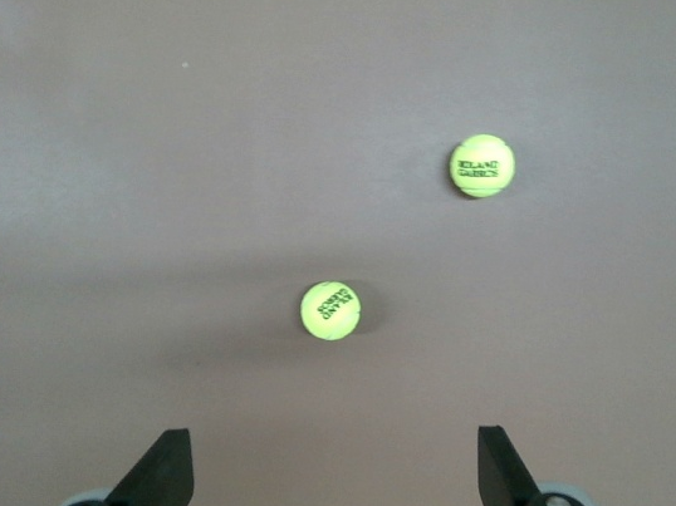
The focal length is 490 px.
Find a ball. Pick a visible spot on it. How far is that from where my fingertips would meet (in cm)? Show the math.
Where the fingertips would meet: at (335, 436), depth: about 16.4 cm
Ball: at (483, 162), depth: about 51.7 cm
Forward = object depth - fingertip depth = 51.7 - 16.4 = 35.3 cm
Right of the fingertips: about 13.4 cm
Down from the fingertips: about -16.3 cm
Distance = sqrt(forward^2 + right^2 + down^2) = sqrt(35.3^2 + 13.4^2 + (-16.3)^2) = 41.1 cm
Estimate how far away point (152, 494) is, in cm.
12.2
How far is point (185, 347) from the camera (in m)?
0.613
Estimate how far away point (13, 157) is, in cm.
58.4
